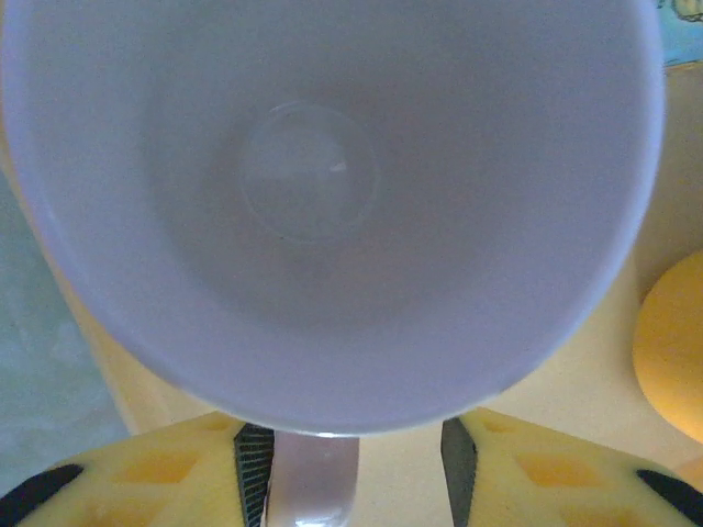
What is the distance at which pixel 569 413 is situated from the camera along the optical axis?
0.589ft

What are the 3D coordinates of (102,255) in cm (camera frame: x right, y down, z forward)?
(-3.1, -0.1, 5.3)

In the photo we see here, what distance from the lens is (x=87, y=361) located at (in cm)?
15.0

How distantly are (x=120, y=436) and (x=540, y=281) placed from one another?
0.155 m

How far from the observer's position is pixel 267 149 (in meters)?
0.138

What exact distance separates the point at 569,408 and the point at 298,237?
13.4 centimetres

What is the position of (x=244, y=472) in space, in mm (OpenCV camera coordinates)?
(-18, 36, 74)

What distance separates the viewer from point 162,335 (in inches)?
2.14

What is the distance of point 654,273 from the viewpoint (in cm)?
17.8

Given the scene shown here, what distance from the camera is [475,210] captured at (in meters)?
0.090

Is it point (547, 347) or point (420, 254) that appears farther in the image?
point (420, 254)

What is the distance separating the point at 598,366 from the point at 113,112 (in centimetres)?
19.2

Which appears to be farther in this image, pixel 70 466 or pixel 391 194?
pixel 391 194

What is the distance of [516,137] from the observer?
8.0 centimetres

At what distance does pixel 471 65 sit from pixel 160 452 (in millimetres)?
90

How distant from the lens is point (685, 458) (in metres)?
0.191

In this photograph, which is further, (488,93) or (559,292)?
(488,93)
